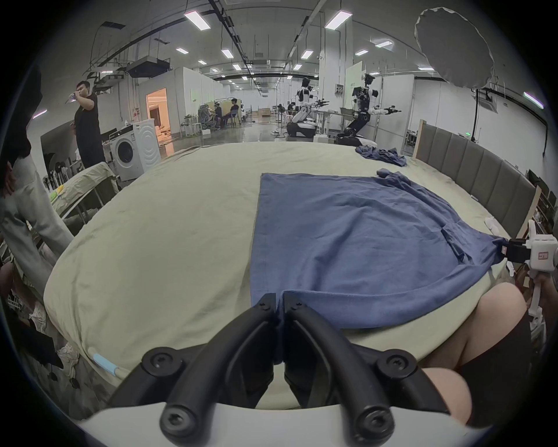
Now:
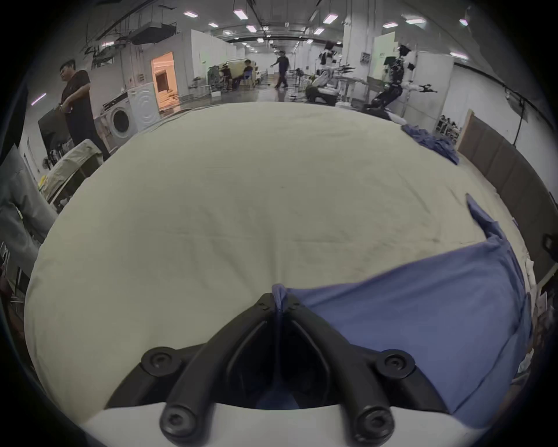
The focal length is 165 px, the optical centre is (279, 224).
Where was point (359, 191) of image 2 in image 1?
[302, 182]
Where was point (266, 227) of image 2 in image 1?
[261, 193]
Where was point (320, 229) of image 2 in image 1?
[282, 192]
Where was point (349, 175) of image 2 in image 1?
[298, 177]
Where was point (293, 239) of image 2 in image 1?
[271, 195]
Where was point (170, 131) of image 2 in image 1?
[192, 162]
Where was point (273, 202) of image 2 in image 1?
[263, 187]
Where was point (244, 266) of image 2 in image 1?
[254, 201]
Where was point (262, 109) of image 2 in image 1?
[253, 147]
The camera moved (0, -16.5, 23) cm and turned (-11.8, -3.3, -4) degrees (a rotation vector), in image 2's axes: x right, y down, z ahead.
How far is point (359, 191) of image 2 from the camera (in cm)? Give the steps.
Match in image 1: (302, 182)
Lens distortion: too large to triangulate
Depth by eye ~ 19.5 cm
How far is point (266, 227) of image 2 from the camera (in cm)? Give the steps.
Match in image 1: (261, 193)
Lens distortion: small
Corrected for the turn = (261, 193) rotated by (11.8, 3.3, 4) degrees = (273, 155)
Parallax in y = 155 - 227 = -72 px
Pixels from centre = 155 - 224 = -69 px
Depth = (focal length * move down - pixels from centre * move ahead) / parallax = (165 * (-16.5) - (-69) * 23) / (-72) = (-2722.5 - (-1587)) / (-72) = -1135.5 / (-72) = 15.8 cm
